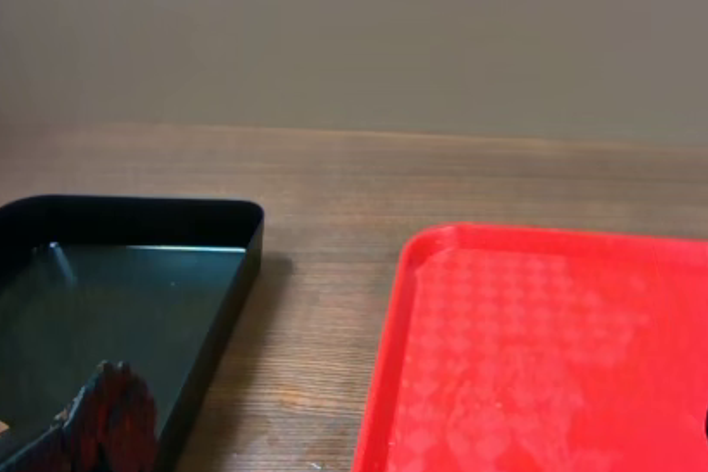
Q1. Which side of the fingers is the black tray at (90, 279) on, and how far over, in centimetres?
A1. left: 23.0 cm

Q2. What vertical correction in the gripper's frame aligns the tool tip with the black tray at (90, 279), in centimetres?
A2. down: 14.1 cm

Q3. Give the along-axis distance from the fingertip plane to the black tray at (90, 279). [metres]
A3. 0.245 m

